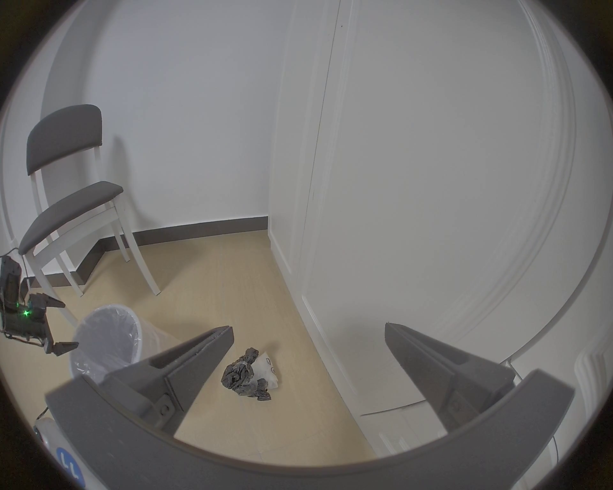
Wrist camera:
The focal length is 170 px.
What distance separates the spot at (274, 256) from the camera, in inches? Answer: I'd say 32.8 inches.
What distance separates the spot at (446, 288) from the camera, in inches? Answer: I'd say 4.9 inches.
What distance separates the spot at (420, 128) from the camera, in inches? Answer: I'd say 4.7 inches.
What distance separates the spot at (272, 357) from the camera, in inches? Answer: I'd say 17.5 inches.
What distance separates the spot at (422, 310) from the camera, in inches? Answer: I'd say 5.9 inches.
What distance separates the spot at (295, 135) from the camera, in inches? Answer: I'd say 15.1 inches.
